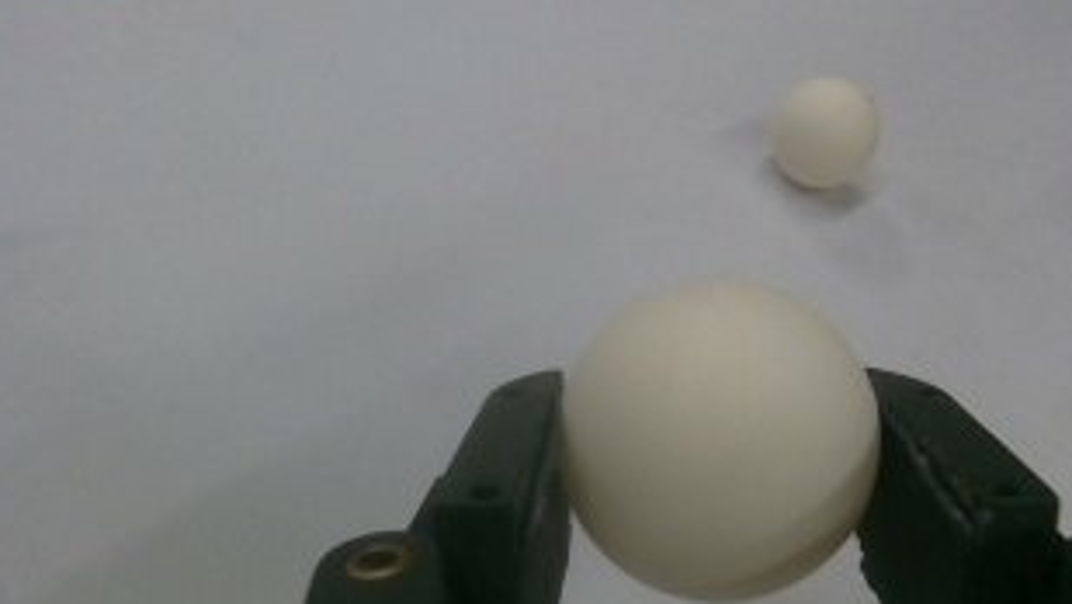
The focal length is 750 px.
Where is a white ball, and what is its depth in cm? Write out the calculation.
Pixel: (823, 126)
Endpoints: (771, 131), (879, 131)
Apparent size = 879 − 771 = 108 px
Physical size ≈ 3.8 cm
Distance from the camera = focal length × physical size ÷ apparent size = 750 × 3.8 ÷ 108 = 26.4 cm
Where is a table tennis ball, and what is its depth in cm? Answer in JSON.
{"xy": [716, 400], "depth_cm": 6.9}
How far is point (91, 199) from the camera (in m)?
0.221
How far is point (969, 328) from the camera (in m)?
0.262
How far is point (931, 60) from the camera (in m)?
0.366
